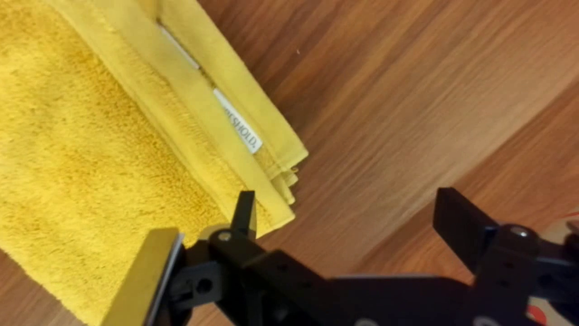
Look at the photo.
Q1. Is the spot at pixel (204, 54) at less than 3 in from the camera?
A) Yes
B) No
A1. B)

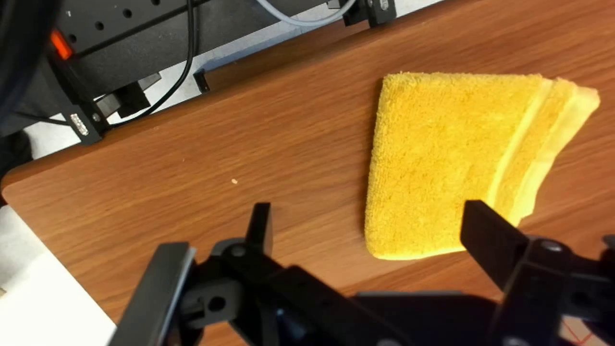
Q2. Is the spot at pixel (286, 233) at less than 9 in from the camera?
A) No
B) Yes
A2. A)

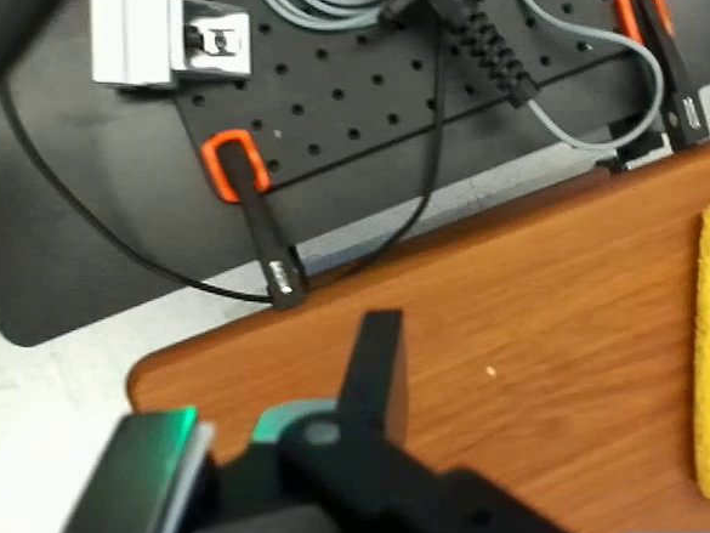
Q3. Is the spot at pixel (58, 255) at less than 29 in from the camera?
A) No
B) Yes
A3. B)

